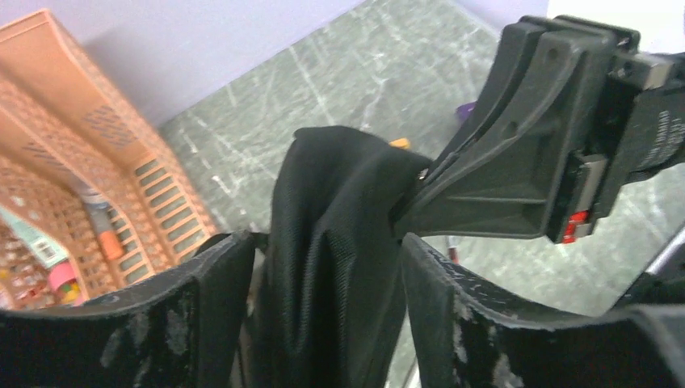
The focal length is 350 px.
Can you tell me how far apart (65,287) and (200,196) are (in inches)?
8.57

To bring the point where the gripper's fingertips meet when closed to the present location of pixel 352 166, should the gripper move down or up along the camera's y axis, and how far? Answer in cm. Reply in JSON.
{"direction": "up", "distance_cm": 3.3}

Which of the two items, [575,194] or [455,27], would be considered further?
[455,27]

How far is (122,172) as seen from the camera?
57.1cm

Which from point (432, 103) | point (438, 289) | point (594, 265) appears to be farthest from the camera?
point (432, 103)

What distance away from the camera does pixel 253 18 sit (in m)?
0.621

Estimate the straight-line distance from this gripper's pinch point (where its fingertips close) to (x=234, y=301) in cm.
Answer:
4.7

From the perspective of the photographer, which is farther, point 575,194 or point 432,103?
point 432,103

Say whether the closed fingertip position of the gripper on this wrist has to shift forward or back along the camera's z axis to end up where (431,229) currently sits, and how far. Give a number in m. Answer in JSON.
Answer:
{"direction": "forward", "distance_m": 0.045}

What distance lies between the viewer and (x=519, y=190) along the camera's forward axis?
0.180 meters

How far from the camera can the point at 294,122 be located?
0.630 meters

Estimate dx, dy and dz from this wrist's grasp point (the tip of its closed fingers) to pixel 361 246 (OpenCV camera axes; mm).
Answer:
(16, 7, 23)

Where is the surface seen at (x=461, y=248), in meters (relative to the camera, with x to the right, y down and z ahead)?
(0.179, 0.078, 0.519)

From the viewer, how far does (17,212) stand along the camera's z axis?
0.399 metres

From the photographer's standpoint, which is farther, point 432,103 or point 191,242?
point 432,103

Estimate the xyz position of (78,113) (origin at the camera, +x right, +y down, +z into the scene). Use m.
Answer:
(-0.360, -0.113, 0.472)

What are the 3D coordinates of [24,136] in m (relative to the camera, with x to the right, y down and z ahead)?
(-0.414, -0.078, 0.450)

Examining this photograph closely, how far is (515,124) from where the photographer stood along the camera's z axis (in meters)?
0.161

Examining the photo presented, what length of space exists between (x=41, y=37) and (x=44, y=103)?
9.1cm

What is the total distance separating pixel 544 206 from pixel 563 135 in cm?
3.9

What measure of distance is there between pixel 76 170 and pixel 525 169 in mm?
470

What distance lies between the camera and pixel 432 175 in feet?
0.614

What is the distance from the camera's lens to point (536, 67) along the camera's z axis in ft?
0.501

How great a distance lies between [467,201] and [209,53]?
58.3 centimetres

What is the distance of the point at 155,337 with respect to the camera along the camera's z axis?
0.068 meters

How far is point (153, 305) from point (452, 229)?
159mm

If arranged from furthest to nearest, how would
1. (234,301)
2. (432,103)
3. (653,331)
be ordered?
1. (432,103)
2. (234,301)
3. (653,331)
